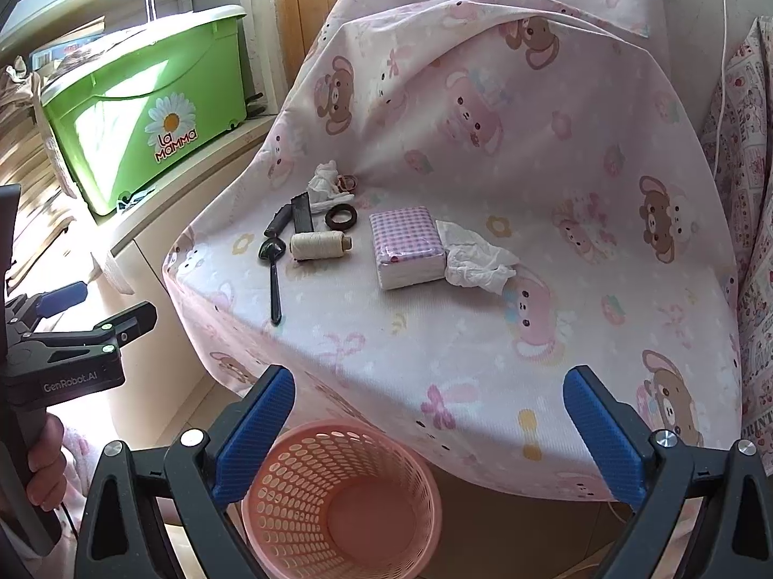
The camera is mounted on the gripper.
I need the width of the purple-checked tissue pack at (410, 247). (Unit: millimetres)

The width of the purple-checked tissue pack at (410, 247) is 52 millimetres.

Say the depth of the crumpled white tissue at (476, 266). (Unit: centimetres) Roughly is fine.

Along the camera's viewing axis, the crumpled white tissue at (476, 266) is 24 centimetres out.

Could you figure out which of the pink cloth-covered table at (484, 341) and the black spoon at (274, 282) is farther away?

For the pink cloth-covered table at (484, 341) versus the black spoon at (274, 282), the deeper object is the black spoon.

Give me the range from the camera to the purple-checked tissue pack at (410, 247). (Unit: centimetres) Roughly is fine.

The distance from the camera to the purple-checked tissue pack at (410, 247) is 25 centimetres.

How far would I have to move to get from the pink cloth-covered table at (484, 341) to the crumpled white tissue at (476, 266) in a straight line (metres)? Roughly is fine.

Taking depth into account, the pink cloth-covered table at (484, 341) and the crumpled white tissue at (476, 266) are 0.06 metres apart.

